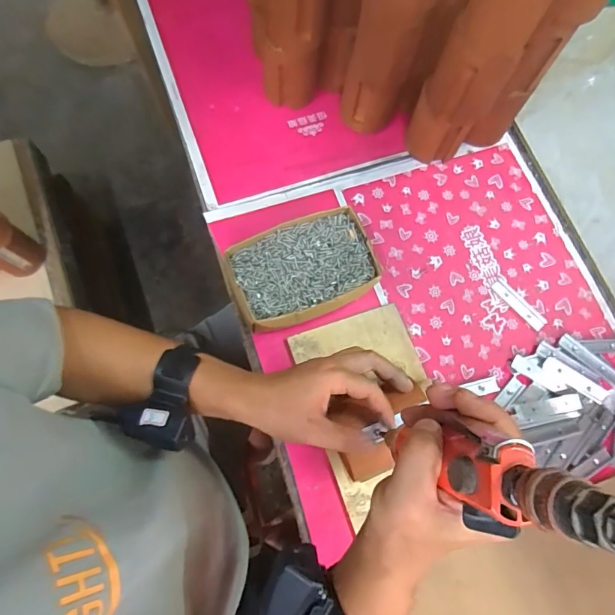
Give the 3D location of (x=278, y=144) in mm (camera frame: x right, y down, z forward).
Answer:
(-41, -233, 613)

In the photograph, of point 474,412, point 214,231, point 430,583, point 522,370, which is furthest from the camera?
point 214,231

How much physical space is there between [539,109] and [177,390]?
25.15 inches

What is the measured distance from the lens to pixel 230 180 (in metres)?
0.600

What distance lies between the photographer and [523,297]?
56.2 cm

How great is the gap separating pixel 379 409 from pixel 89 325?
11.38 inches

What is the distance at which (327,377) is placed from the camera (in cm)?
40.2

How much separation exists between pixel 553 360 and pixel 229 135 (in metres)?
0.526

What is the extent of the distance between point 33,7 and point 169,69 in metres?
1.317

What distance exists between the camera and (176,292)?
1.260m

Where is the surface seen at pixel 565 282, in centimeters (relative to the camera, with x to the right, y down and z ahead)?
(34.0, -3.3, 56.6)

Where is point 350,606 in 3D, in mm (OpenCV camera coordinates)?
(29, 202, 291)

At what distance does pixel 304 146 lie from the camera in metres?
0.618

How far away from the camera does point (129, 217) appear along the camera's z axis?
4.264 ft

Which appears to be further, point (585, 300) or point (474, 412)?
point (585, 300)

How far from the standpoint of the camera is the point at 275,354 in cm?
52.7

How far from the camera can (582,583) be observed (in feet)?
1.486

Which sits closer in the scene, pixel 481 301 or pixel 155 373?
pixel 155 373

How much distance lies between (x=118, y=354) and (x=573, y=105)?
2.341 ft

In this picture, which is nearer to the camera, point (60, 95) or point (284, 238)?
point (284, 238)

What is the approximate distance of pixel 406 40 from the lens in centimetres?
47.5

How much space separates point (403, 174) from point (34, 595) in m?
0.584

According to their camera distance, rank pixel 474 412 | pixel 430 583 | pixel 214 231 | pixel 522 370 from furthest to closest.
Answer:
pixel 214 231 > pixel 522 370 > pixel 430 583 > pixel 474 412
